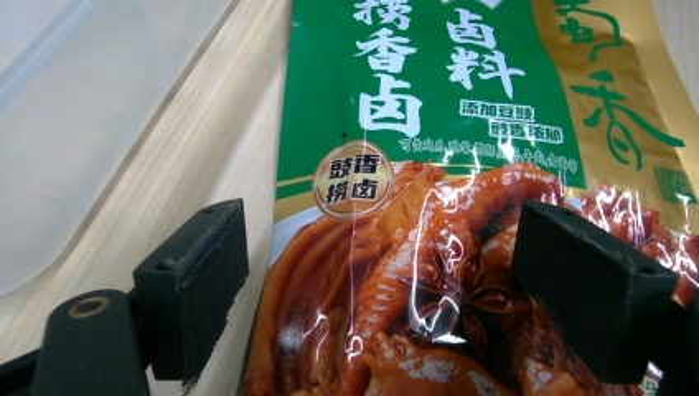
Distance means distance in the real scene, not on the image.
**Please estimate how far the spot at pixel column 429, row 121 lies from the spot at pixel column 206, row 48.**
9.4 cm

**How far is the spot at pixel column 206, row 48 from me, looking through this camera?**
14.4 cm

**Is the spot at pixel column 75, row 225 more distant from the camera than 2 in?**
yes

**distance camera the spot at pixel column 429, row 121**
11.9 cm

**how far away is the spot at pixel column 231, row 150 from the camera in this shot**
12.4 cm

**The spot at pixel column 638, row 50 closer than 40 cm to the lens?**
yes

